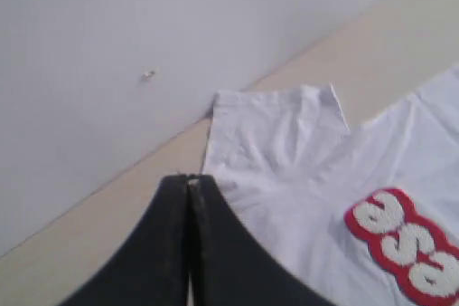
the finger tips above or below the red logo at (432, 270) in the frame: above
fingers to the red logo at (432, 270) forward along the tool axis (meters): 0.217
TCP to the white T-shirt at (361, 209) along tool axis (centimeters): 28.5
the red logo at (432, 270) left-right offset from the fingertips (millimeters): right: 220
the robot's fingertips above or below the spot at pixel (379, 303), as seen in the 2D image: above
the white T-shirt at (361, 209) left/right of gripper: right
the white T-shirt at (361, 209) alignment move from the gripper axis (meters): right: 0.181 / down: 0.203
